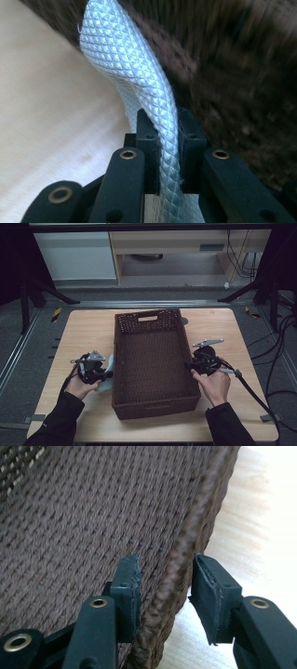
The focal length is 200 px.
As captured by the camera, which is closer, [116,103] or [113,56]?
[113,56]

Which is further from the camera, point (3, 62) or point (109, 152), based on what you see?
point (3, 62)

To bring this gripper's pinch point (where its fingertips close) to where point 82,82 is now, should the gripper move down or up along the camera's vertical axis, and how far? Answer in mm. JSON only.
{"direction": "up", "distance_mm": 33}

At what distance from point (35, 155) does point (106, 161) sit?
0.05 metres

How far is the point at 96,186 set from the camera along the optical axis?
0.07 meters

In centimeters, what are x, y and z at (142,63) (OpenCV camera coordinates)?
(-0.3, -2.0, 8.6)

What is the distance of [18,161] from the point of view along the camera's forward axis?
0.14 meters

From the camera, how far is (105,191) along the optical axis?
5.5 centimetres

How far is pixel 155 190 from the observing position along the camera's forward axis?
0.08m

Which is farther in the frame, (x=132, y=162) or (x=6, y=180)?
(x=6, y=180)

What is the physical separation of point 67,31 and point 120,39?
109 mm

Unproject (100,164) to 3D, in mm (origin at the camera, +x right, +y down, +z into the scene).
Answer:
(-36, 39, 148)

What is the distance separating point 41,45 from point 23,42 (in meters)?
0.02

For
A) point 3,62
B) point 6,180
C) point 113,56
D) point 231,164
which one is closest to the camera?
point 231,164

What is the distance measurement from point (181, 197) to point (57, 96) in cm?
13.0

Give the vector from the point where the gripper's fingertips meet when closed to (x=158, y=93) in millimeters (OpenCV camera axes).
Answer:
(-2, -15, -29)

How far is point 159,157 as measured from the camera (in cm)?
8.2

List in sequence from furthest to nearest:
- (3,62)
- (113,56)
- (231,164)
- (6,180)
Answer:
(3,62), (6,180), (113,56), (231,164)

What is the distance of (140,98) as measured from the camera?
0.298 ft

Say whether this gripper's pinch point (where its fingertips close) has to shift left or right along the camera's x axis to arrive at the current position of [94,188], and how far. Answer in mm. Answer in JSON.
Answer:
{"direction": "left", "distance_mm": 24}

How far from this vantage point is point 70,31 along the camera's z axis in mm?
167

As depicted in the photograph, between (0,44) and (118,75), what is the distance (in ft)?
0.52

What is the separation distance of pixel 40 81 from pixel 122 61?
11.6cm

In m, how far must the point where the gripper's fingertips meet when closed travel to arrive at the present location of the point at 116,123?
0.06

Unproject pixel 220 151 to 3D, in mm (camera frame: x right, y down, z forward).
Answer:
(26, 14, 74)

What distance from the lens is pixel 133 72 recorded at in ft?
0.28

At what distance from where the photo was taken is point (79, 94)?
0.17 meters
